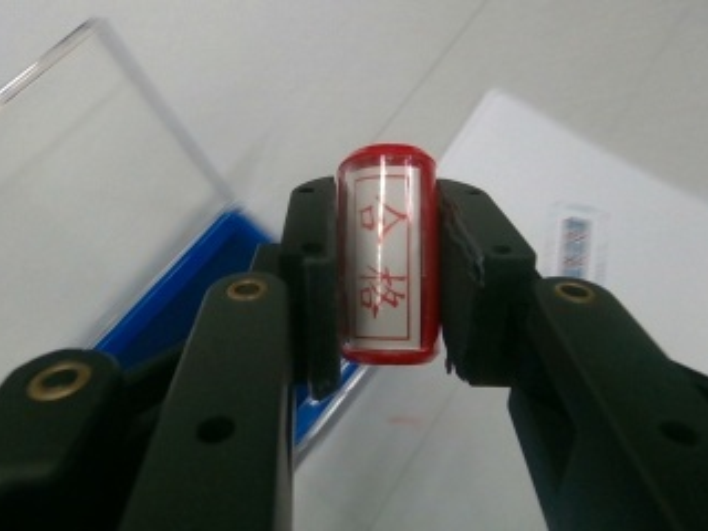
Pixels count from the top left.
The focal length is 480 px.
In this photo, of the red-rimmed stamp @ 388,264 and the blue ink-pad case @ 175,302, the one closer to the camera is the red-rimmed stamp.
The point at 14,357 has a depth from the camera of 194 millimetres.
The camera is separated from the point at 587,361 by 64 millimetres.
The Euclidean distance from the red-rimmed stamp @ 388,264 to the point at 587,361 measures 46 millimetres.
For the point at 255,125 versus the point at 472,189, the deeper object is the point at 255,125.
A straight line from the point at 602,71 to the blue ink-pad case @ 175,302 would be 236 millimetres long.
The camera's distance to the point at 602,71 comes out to 247 millimetres.
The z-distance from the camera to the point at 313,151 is 227 millimetres.
